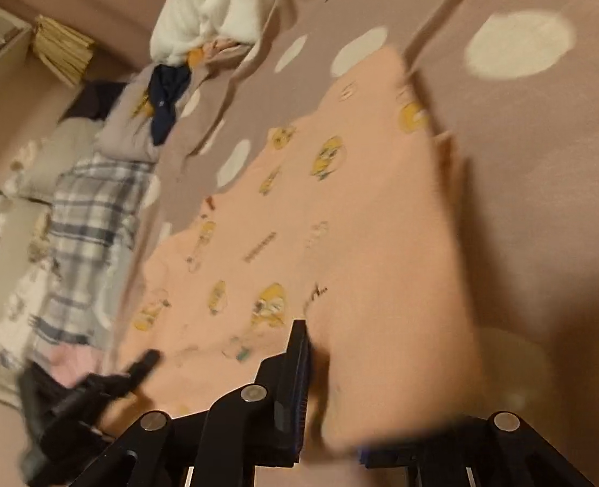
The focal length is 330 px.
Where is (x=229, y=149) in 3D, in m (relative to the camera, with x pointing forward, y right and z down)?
(0.405, -0.091, -0.118)

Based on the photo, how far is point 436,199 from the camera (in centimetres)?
10.4

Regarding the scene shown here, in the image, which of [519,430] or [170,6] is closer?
[519,430]

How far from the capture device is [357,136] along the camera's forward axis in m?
0.16

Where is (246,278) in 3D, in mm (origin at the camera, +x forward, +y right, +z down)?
(194, -31, 20)

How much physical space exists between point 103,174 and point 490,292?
1057mm

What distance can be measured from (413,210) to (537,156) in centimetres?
5.6

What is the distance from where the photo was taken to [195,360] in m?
0.19

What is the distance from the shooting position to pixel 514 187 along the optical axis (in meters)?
0.10

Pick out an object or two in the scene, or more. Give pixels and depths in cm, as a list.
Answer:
- plaid garment [86, 221]: 75.2 cm

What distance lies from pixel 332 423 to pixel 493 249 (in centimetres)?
7.9

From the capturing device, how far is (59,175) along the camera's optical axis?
0.89 metres

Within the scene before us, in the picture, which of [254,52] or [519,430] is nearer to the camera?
[519,430]

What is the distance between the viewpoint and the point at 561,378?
6.8 centimetres

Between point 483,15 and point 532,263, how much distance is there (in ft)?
0.55

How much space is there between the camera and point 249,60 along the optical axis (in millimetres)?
489

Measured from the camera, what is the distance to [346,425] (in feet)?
0.26
